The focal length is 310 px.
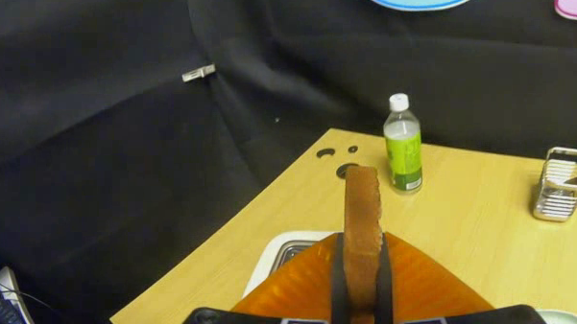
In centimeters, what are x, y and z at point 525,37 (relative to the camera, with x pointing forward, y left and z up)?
(40.2, -41.7, 24.8)

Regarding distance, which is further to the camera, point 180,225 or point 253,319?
point 180,225

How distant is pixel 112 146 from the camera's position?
74.2 cm

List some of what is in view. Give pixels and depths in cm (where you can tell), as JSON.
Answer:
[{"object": "wire rack", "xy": [560, 184]}, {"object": "wooden table", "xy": [493, 244], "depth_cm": 38.4}, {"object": "green-labelled bottle", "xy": [403, 145], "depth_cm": 48.6}, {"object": "bread slice", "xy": [362, 225]}, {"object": "toaster", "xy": [287, 252]}]

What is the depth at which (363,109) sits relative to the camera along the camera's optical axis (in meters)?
0.755

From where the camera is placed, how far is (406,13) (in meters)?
0.522

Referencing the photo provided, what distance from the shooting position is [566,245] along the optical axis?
0.320 metres

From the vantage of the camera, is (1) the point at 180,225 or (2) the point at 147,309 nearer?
(2) the point at 147,309

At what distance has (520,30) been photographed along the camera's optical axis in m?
0.399

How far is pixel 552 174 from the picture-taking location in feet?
1.225

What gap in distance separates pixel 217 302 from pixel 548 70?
0.742 m

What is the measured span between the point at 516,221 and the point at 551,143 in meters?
0.266

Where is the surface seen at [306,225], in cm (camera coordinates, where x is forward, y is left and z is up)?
(54.7, -2.8, -13.0)

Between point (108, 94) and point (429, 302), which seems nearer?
point (429, 302)

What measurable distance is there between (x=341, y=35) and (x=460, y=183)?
1.478 ft

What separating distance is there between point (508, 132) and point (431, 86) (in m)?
0.209

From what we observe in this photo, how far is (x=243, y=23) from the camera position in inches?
31.56

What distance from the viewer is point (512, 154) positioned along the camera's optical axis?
22.55 inches
